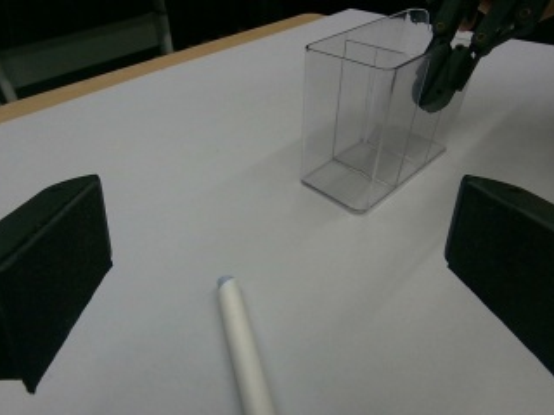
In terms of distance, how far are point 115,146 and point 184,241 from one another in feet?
0.51

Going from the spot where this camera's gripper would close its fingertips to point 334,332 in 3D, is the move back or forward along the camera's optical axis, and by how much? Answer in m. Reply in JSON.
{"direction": "forward", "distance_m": 0.089}

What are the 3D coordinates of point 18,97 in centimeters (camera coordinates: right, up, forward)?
(-107.8, 45.8, 148.3)

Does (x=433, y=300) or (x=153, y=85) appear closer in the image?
(x=433, y=300)

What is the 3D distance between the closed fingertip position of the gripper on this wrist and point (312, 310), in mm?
115

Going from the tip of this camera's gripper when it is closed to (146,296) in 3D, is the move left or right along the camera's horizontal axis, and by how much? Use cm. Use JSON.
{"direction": "left", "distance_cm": 7.9}

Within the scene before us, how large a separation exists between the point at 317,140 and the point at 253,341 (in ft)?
0.46

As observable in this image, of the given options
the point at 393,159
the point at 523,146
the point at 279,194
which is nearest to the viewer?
the point at 393,159

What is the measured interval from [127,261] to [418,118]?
0.21 meters

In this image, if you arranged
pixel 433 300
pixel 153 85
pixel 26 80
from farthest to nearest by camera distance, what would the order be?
pixel 26 80
pixel 153 85
pixel 433 300

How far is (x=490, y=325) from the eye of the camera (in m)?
0.20

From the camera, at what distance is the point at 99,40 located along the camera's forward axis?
1594mm

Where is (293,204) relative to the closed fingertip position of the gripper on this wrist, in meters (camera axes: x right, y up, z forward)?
(0.010, 0.004, 0.169)

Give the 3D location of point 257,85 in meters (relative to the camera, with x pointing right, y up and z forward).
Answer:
(-0.025, 0.145, 0.447)

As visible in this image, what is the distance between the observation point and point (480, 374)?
7.30 inches

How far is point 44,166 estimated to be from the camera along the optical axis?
1.048ft

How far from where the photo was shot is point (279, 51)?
21.09 inches

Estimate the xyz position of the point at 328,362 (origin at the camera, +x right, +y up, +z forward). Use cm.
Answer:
(2.5, -7.7, 18.8)

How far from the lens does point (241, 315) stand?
7.73 inches

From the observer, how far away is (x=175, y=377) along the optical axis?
0.592ft

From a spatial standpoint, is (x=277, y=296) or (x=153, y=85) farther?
(x=153, y=85)

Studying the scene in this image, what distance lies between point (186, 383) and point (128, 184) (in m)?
0.18

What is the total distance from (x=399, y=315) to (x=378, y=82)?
5.05 inches

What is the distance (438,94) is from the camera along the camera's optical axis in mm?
245

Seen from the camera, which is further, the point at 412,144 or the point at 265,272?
the point at 412,144

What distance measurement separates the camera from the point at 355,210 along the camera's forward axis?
273 mm

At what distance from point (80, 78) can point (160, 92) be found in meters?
1.47
